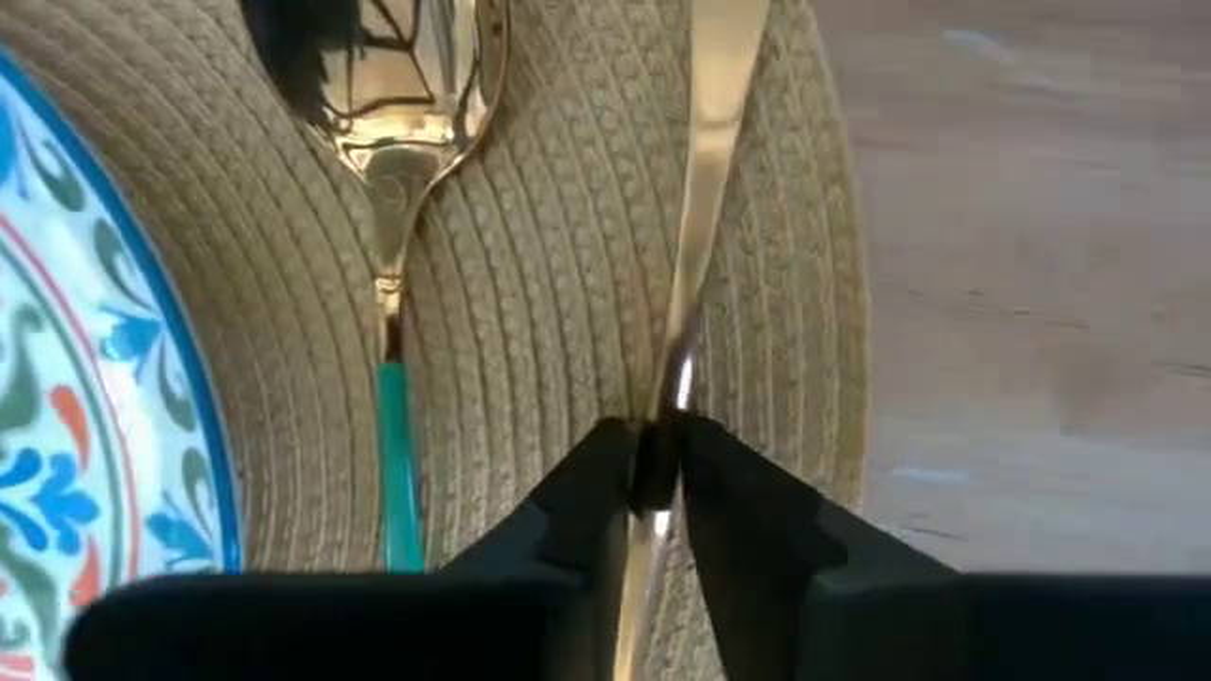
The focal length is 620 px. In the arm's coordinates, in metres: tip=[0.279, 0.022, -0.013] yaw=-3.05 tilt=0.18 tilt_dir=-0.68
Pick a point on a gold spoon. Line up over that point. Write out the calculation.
Gold spoon: at (403, 171)
Going straight down, the gripper lands at: (667, 442)
Gap right in the image ≈ -0.041 m
Gap up in the image ≈ 0.046 m
Image right, in the arm's axes = (cos(yaw), sin(yaw)) = (cos(-3.05), sin(-3.05)) = (-0.996, -0.091)
Image up, in the arm's axes = (-sin(yaw), cos(yaw)) = (0.091, -0.996)
Move = gap right × image right + gap up × image up = -0.041 × (-0.996, -0.091) + 0.046 × (0.091, -0.996) = (0.045, -0.042) m
Goal = tip + move = (0.279, 0.022) + (0.045, -0.042) = (0.324, -0.020) m
Length of the move = √(0.045² + (-0.042)²) = 0.062 m
Lined up before moving (within 0.02 m)? 0.062 ≥ 0.02, so no
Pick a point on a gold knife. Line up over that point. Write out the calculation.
Gold knife: at (725, 114)
Going straight down, the gripper lands at: (667, 442)
Gap right in the image ≈ 0.008 m
Gap up in the image ≈ 0.053 m
Image right, in the arm's axes = (cos(yaw), sin(yaw)) = (cos(-3.05), sin(-3.05)) = (-0.996, -0.091)
Image up, in the arm's axes = (-sin(yaw), cos(yaw)) = (0.091, -0.996)
Move = gap right × image right + gap up × image up = 0.008 × (-0.996, -0.091) + 0.053 × (0.091, -0.996) = (-0.003, -0.054) m
Goal = tip + move = (0.279, 0.022) + (-0.003, -0.054) = (0.276, -0.032) m
Length of the move = √((-0.003)² + (-0.054)²) = 0.054 m
Lined up before moving (within 0.02 m)? 0.054 ≥ 0.02, so no
